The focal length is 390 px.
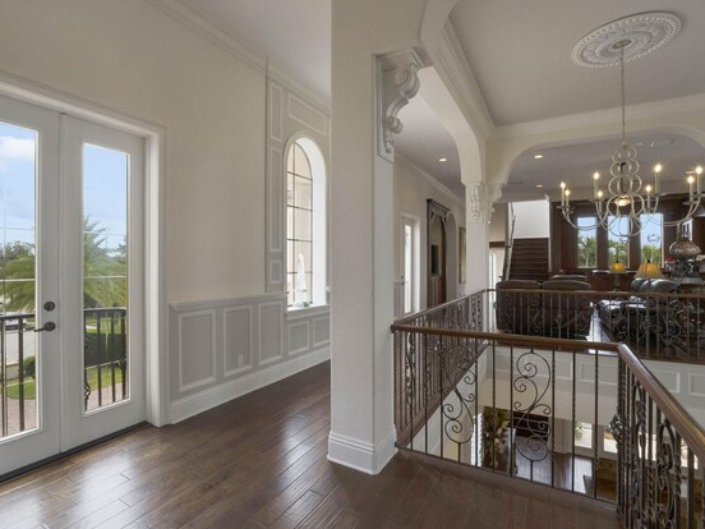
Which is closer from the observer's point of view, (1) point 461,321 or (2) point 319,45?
(2) point 319,45

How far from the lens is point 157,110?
9.74ft

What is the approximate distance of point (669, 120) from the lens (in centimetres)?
489

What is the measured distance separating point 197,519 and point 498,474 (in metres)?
1.71

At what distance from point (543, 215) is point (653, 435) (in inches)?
583

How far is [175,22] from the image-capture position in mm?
3114

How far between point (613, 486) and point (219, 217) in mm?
8123

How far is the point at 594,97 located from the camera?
475cm

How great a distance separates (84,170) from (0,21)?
0.89 meters

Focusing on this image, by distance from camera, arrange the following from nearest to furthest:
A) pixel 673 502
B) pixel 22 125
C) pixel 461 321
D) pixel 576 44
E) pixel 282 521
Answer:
pixel 673 502, pixel 282 521, pixel 22 125, pixel 576 44, pixel 461 321

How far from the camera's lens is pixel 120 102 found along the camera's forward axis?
2719 millimetres

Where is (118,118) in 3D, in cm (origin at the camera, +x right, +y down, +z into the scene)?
(-165, -103, 270)

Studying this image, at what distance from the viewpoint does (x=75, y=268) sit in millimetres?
2595

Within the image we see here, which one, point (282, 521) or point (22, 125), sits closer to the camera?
point (282, 521)

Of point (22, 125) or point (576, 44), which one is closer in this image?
point (22, 125)

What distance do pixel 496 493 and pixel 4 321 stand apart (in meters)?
3.02

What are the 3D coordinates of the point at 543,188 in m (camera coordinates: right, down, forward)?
(5.06, -2.01, 10.39)

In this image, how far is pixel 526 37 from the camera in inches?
137

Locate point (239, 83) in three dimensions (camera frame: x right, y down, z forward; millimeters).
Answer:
(-1096, -1748, 3737)

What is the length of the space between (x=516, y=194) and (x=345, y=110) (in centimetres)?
993

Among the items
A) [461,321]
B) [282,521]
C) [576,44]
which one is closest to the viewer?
[282,521]

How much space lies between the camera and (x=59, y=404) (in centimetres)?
250

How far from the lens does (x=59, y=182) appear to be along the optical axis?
2498 mm
